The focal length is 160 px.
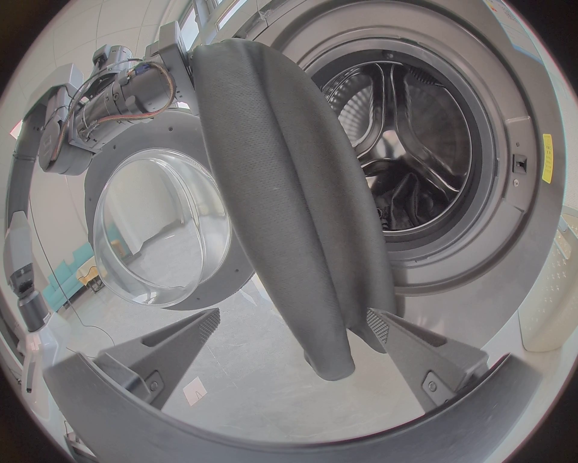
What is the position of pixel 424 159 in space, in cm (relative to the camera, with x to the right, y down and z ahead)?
(35.9, -19.3, 31.2)

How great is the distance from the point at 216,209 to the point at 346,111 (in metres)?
0.469

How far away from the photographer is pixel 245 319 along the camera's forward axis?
56.9 cm

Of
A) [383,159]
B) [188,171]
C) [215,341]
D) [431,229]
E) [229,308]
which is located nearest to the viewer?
[431,229]

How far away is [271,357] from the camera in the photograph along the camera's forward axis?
40.7 centimetres

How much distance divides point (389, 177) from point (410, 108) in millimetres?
204

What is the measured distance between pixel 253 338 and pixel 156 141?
24.51 inches

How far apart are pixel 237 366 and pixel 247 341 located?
0.316 feet

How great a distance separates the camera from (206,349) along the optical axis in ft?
1.524

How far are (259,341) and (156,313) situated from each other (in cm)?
63.3

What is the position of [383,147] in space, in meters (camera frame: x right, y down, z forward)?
(0.266, -0.239, 0.371)

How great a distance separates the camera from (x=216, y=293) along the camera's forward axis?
1.112 ft

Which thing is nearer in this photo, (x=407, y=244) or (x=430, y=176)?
(x=407, y=244)

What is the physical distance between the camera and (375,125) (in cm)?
35.2

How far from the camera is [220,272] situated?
12.71 inches

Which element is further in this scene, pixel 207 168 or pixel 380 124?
pixel 380 124

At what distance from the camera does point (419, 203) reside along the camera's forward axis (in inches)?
10.76

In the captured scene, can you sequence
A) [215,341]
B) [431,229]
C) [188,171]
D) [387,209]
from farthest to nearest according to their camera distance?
[215,341]
[387,209]
[188,171]
[431,229]

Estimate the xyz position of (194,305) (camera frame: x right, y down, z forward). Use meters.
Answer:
(-0.233, 0.183, 0.326)

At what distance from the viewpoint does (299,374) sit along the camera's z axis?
34.3 cm

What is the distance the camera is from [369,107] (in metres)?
0.344

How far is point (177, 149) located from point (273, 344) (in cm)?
58.7

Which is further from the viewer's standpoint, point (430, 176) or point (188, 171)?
point (430, 176)
